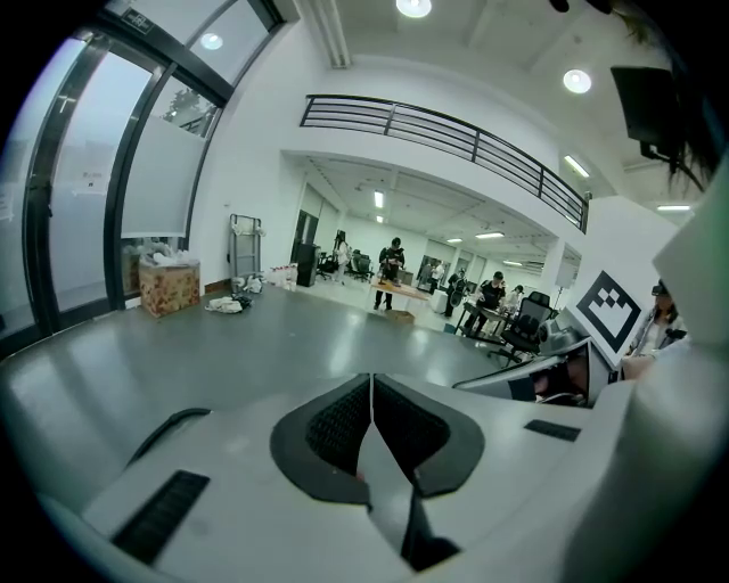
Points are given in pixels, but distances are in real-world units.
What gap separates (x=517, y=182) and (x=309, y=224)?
514.9 cm

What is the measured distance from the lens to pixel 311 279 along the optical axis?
14.056ft

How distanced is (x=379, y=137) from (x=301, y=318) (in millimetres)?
2850

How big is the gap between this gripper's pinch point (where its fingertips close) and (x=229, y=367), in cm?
141.8

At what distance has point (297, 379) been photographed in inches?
43.85

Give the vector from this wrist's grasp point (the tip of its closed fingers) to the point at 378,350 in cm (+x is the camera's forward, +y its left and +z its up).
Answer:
(170.9, -8.0, -58.8)

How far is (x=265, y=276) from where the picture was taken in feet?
9.817

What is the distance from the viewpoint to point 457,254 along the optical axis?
5293 millimetres

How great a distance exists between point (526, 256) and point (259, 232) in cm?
750.5

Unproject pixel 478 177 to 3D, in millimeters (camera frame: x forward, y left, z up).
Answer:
(2160, -1685, 1778)

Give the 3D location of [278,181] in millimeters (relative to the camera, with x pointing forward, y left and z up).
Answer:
(2559, 1624, 1934)

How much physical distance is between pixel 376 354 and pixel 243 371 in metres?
1.200

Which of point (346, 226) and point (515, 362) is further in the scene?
point (346, 226)

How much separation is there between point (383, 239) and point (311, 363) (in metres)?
5.001

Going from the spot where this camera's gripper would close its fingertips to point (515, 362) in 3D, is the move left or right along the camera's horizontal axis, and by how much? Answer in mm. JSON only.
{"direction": "right", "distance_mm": 2134}

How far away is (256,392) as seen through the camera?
88.5 cm

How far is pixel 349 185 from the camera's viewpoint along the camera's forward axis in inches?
165.00

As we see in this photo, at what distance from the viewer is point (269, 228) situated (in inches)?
109.66

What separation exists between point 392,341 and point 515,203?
2978 mm

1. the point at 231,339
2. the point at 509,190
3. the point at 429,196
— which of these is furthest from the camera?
the point at 429,196

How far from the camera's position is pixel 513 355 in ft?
6.656

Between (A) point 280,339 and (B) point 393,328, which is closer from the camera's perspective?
(A) point 280,339

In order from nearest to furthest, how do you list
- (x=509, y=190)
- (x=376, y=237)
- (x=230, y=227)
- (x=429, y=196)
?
(x=230, y=227) < (x=509, y=190) < (x=429, y=196) < (x=376, y=237)

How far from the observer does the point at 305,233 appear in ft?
15.658

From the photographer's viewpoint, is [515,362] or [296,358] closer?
[296,358]

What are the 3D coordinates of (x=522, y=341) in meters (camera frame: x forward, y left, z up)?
(1.943, -2.138, -0.709)

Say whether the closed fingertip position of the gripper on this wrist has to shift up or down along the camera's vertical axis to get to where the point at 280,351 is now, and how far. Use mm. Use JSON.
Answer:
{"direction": "down", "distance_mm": 464}
